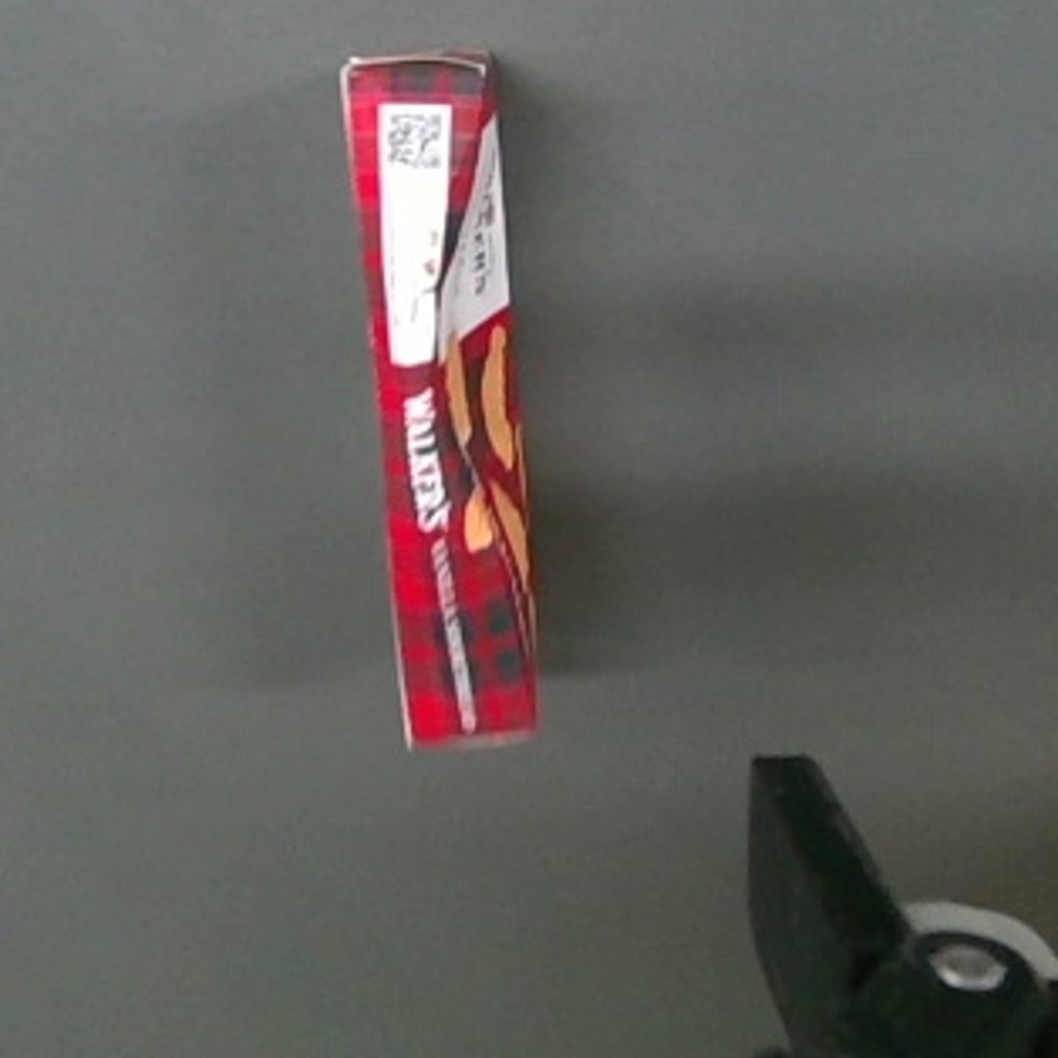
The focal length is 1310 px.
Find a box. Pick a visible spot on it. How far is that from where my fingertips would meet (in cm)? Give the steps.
Where the fingertips would meet: pixel (357, 770), depth ≈ 16.3 cm
Box: pixel (449, 395), depth ≈ 38.8 cm
Ahead = object depth - fingertip depth = 38.8 - 16.3 = 22.5 cm
Right of the fingertips ≈ 1.1 cm
Down from the fingertips ≈ -3.9 cm
Distance = sqrt(ahead^2 + right^2 + down^2) = sqrt(22.5^2 + 1.1^2 + (-3.9)^2) = 22.9 cm
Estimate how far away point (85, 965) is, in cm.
55.5
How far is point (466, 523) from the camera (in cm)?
39.5
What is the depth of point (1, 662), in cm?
52.2
